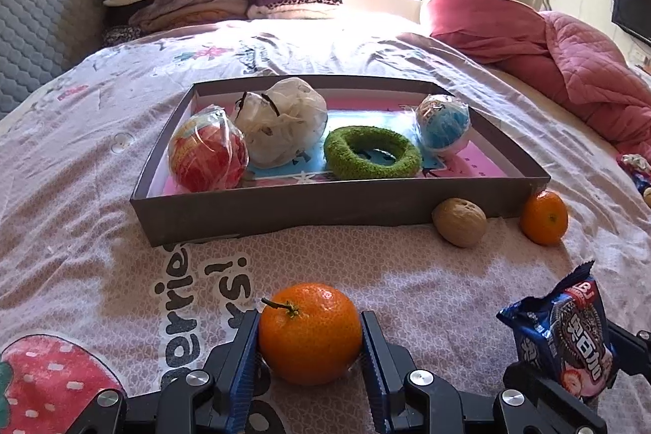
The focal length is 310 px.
Prompt: Comparing closeness to the camera, which of these claims is a mistake: the tangerine located at column 311, row 333 is nearer or the walnut is nearer?
Response: the walnut is nearer

Prompt: If the walnut is struck on the side facing toward the tangerine located at column 311, row 333, which way does it get knocked from the camera's view, left or right?
Response: right

Prompt: In a 1x2 grid whose cells are indexed by increasing x, which cell contains the walnut, column 0 or column 1?
Response: column 1

Prompt: If fog creeps into the image from the bottom edge, which of the walnut or the tangerine located at column 311, row 333 is swallowed first?
Response: the tangerine

